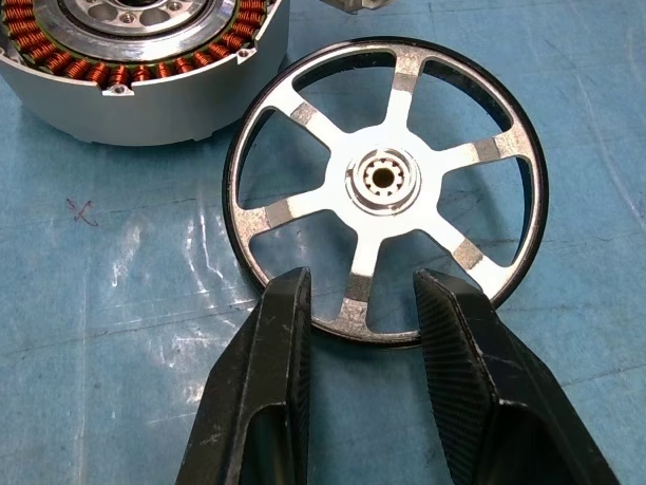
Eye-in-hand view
Is the spoked rotor at 383,184 in front of the spot at pixel 158,169, as seen from the camera?
Answer:
yes
Which sits closer to the camera, the spot at pixel 634,169 or the spot at pixel 578,349, in this frame?
Answer:
the spot at pixel 578,349
How far away does the spot at pixel 412,429 sit from the point where this was shot, in centimeters?
Answer:
approx. 10.5 centimeters
Is the spot at pixel 259,170 nearer the camera than the spot at pixel 251,106 is?
Answer:
no
What is the distance between the spoked rotor at 383,184 and the spot at pixel 259,170, measured point to point, in centimeters?
Answer:
approx. 4.9 centimeters
How much distance separates the camera from the spot at pixel 35,44, in centimeters?
Answer:
approx. 11.5 centimeters
Please estimate how far the spot at pixel 634,169 lies from the spot at pixel 412,429. Give it in centimeters.
Answer:
approx. 12.7 centimeters
